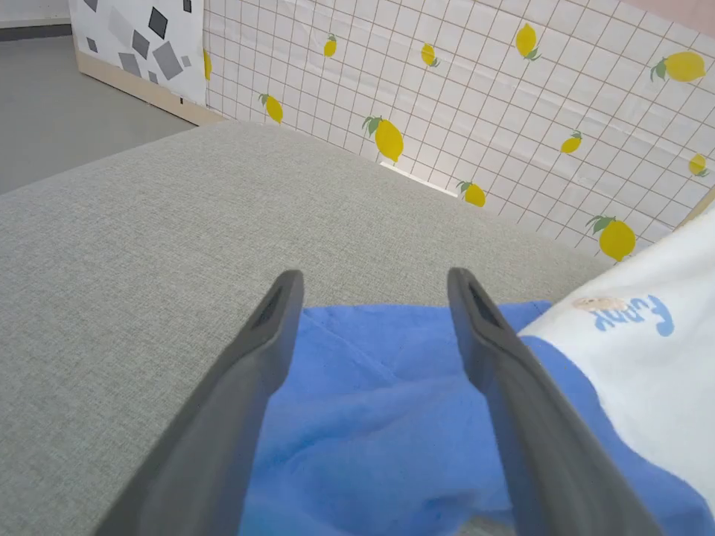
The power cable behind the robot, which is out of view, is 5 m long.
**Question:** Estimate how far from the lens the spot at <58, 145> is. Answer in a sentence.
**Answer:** The distance from the camera to the spot at <58, 145> is 0.934 metres.

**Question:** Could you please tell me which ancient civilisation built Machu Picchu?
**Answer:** The Inca

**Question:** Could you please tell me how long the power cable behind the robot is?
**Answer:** The power cable behind the robot is 5 m long.

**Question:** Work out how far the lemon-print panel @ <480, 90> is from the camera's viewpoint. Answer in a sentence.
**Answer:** Seen from the camera, the lemon-print panel @ <480, 90> lies at a depth of 0.778 metres.

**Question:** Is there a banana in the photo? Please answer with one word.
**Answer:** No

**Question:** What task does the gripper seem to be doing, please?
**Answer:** It seems to be handling or folding pieces of cloth.

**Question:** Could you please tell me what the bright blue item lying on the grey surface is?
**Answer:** It is a piece of blue fabric, possibly a garment.

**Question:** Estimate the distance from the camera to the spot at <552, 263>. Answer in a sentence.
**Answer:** Along the camera's viewing axis, the spot at <552, 263> is 0.351 metres out.

